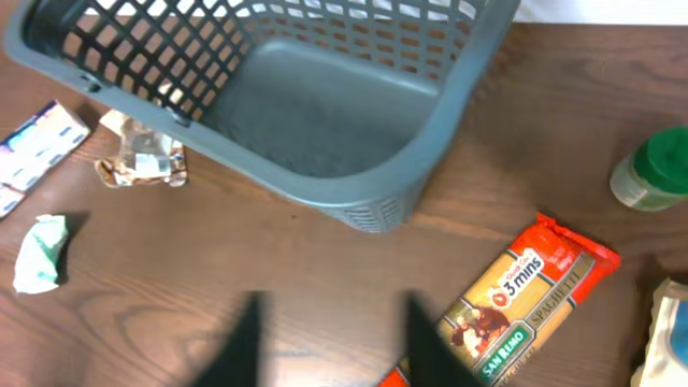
Between pixel (477,67) and pixel (378,332), how much farther out is the latter?
Answer:
196 millimetres
Between pixel (95,89) and pixel (472,276), how much farther out is the latter?
Answer:
150 millimetres
Between pixel (497,319) and pixel (547,176), how much farther out is the latter?
Answer:
71 millimetres
